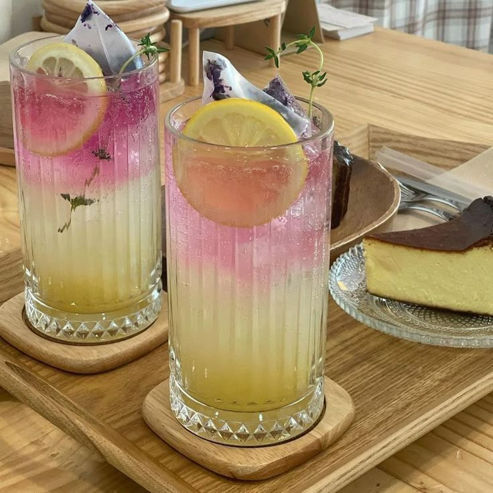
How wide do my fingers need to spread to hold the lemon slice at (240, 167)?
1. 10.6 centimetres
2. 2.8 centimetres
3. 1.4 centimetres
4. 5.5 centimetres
4
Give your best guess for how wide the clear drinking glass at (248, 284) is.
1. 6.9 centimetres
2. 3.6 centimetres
1
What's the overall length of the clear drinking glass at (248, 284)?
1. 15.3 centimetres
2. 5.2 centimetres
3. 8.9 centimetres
1
